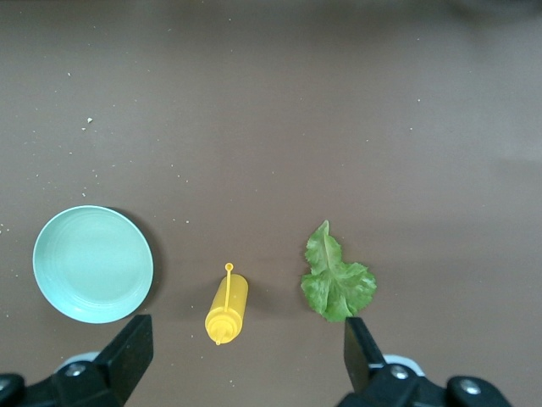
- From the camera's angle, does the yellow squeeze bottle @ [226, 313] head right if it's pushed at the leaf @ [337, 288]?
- Yes.
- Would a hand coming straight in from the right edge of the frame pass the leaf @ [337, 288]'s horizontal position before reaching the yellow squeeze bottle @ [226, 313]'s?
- Yes.
